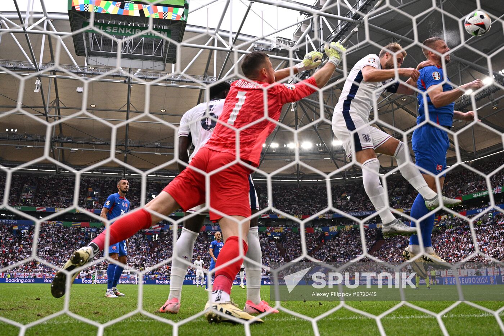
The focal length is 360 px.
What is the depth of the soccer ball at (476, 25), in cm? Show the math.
Opposite edges: (464, 22), (491, 22)
Physical size ≈ 25.8 cm
Size in pixels = 491 − 464 = 27 px
Depth = focal length × physical size ÷ size in pixels = 360 × 25.8 ÷ 27 = 344.0 cm
